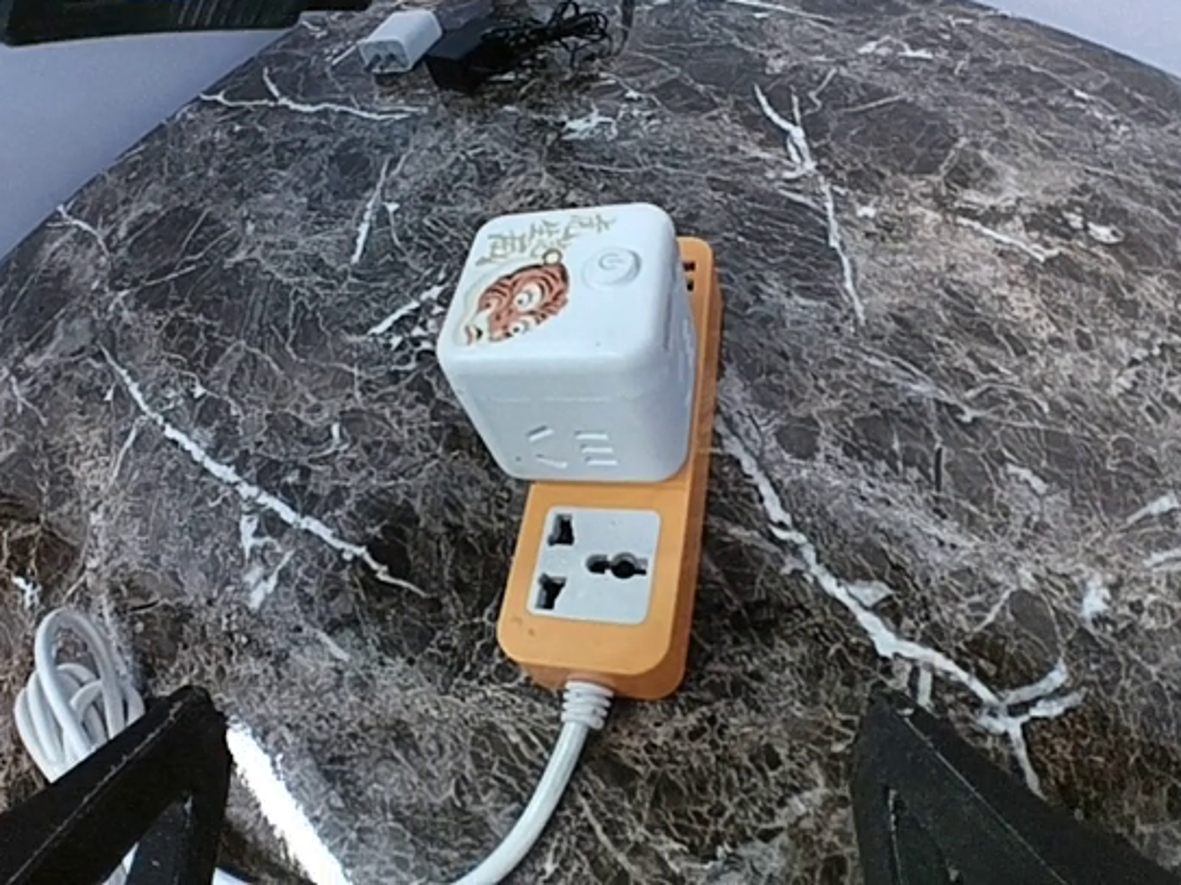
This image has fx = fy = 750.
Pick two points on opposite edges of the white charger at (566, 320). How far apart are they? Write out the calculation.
Physical size ≈ 7.4 cm
Endpoints: (566, 212), (566, 479)
Size in the image = 479 - 212 = 267 px
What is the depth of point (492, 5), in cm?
52.3
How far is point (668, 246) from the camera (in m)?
0.187
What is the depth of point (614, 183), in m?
0.348
